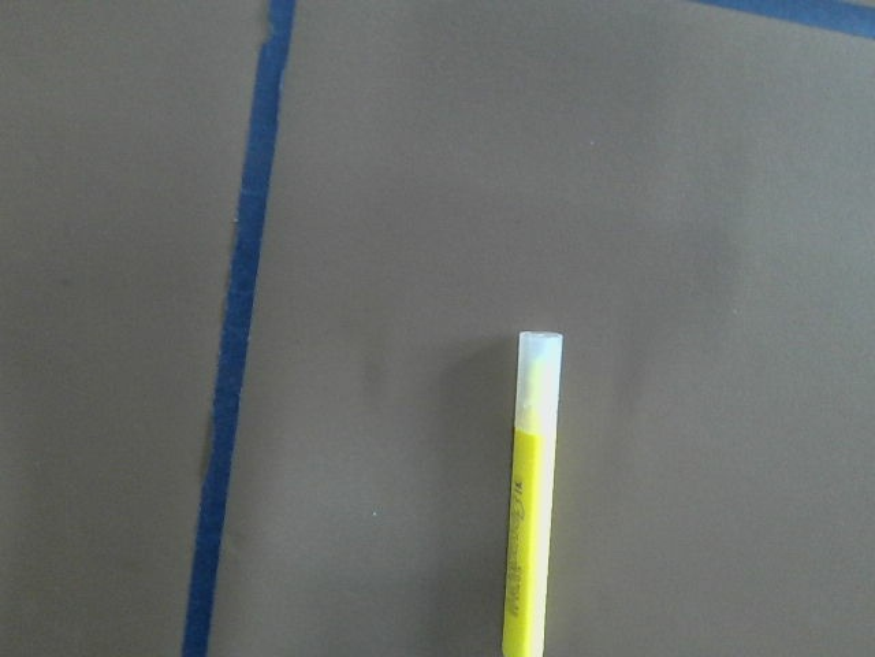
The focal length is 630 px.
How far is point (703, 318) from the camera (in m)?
0.237
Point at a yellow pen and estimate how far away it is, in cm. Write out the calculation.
Location: (539, 366)
Endpoints: (512, 493), (552, 496)
Size in pixels = √((552 − 512)² + (496 − 493)²) = 40 px
Actual size ≈ 1.5 cm
Depth = focal length × actual size / size in pixels = 630 × 1.5 / 40 = 23.6 cm
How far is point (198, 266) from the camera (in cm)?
22.8
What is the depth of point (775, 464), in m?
0.246
